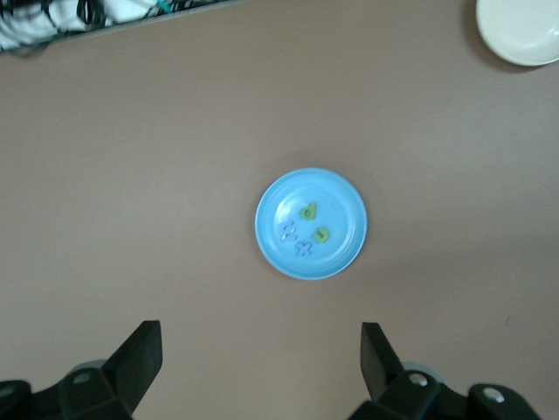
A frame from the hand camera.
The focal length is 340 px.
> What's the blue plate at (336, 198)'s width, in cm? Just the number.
20.1
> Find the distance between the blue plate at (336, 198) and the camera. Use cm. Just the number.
62.5
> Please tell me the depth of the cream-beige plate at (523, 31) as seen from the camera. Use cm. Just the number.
60.6
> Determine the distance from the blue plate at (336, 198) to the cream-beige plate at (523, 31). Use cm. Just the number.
45.0
